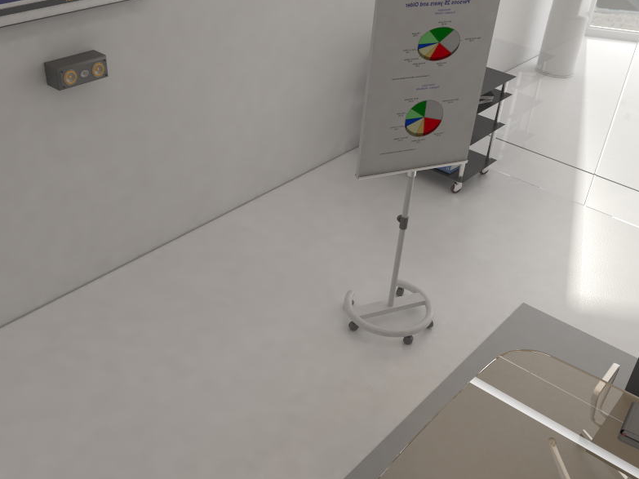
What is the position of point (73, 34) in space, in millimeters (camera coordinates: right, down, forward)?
(-1261, -1047, 3747)

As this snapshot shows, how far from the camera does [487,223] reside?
544 centimetres

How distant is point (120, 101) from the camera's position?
4.15 meters

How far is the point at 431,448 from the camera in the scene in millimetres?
2667

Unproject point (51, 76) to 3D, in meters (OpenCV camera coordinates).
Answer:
(-1.35, -0.82, 3.69)

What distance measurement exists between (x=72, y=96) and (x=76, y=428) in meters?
1.73

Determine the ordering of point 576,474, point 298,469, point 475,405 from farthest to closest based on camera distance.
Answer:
point 298,469
point 475,405
point 576,474

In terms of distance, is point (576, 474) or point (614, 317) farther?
point (614, 317)

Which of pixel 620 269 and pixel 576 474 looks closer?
pixel 576 474

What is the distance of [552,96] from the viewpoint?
18.3 feet

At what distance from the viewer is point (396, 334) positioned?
4.15m

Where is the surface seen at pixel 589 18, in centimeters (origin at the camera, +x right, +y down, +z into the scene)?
(192, -157, 519)

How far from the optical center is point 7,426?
3525mm

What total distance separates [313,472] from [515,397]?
3.52 feet

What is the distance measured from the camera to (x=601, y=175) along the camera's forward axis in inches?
220

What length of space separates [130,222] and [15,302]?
849 mm

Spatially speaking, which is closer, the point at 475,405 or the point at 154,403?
the point at 475,405

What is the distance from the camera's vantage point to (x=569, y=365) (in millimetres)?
3104

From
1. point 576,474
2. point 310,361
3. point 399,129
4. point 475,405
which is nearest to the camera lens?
point 576,474

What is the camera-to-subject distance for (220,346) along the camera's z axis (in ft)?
13.5

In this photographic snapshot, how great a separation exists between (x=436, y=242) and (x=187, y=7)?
2.29 metres

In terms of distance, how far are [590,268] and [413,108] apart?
2.17 metres

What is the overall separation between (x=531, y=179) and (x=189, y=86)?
2.97 meters
